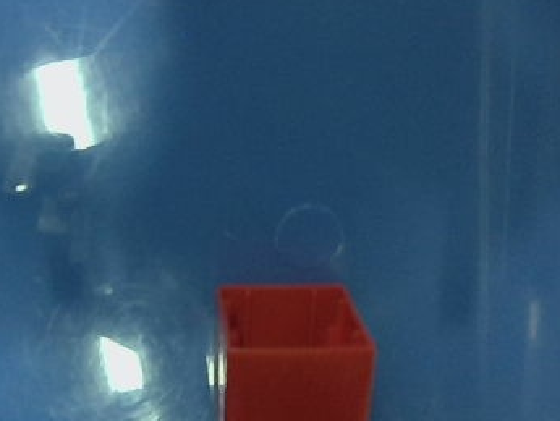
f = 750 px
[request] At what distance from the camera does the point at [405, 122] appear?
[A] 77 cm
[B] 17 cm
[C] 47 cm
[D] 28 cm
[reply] B
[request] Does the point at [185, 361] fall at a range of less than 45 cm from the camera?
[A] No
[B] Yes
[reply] B
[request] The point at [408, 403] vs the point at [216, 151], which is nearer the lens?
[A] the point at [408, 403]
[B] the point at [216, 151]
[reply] B
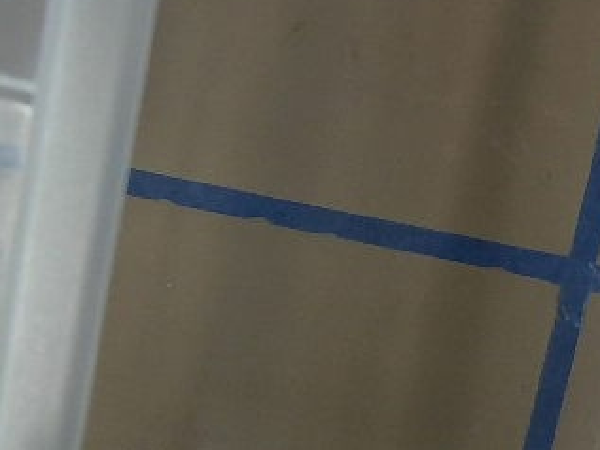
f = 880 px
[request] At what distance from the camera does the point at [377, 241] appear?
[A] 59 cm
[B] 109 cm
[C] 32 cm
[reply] C
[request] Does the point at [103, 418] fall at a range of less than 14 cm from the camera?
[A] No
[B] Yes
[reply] A
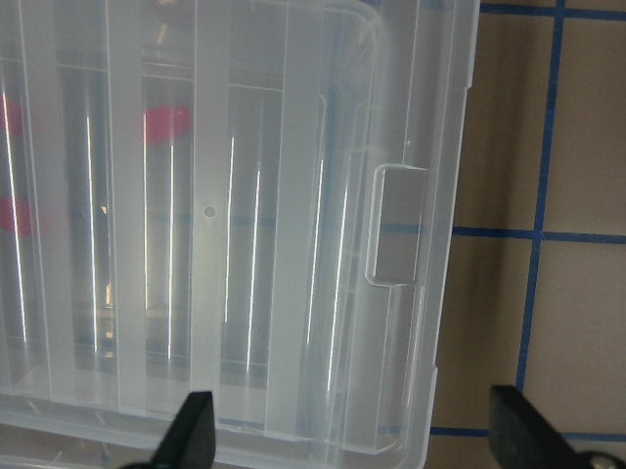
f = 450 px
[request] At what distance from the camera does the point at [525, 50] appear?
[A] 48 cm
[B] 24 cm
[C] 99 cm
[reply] A
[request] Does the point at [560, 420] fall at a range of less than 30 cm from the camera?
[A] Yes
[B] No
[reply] B
